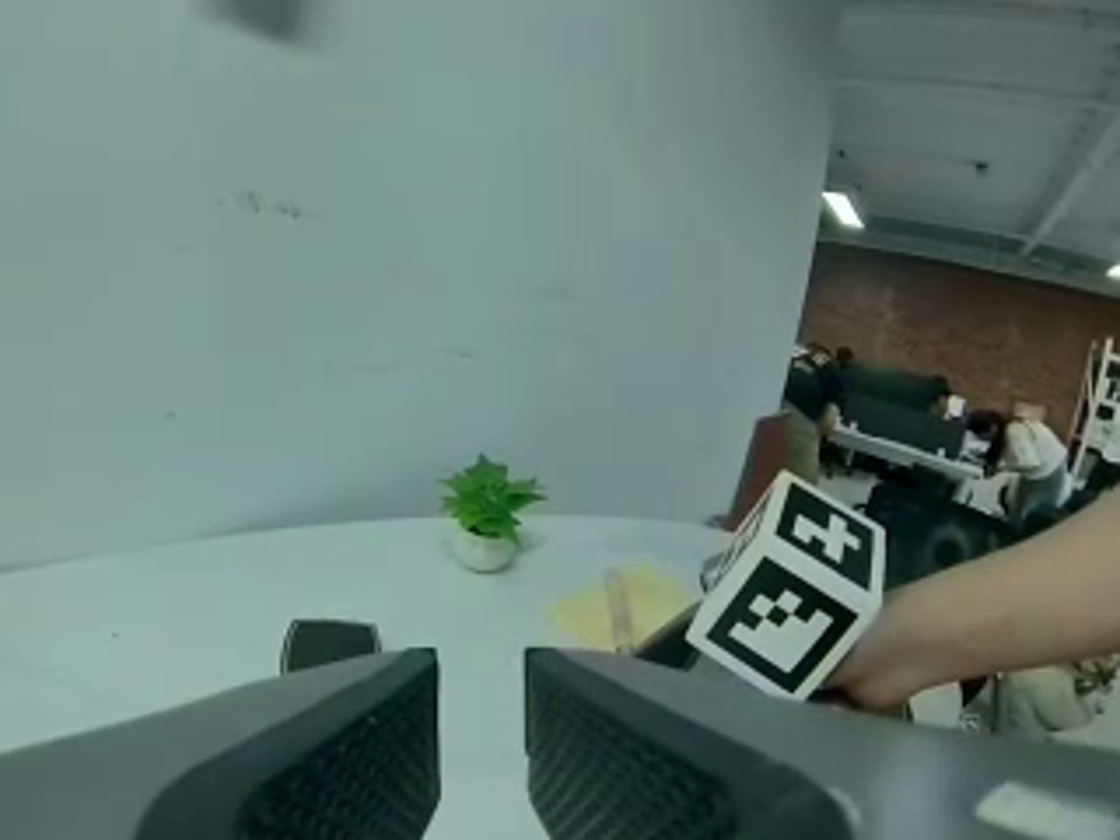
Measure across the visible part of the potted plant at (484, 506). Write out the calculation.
Real size ~ 9.9 cm
Edge pixels: (459, 558), (504, 468)
Size in pixels = sqrt((504 - 459)**2 + (558 - 468)**2) = 101 px
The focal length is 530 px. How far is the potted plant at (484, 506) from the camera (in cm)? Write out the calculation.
Depth = focal length * real size / size in pixels = 530 * 9.9 / 101 = 52.0 cm
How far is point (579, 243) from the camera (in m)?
0.757
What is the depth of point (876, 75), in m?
2.179
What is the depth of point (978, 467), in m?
2.745
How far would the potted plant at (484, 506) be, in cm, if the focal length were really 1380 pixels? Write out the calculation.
Depth = focal length * real size / size in pixels = 1380 * 9.9 / 101 = 135.3 cm
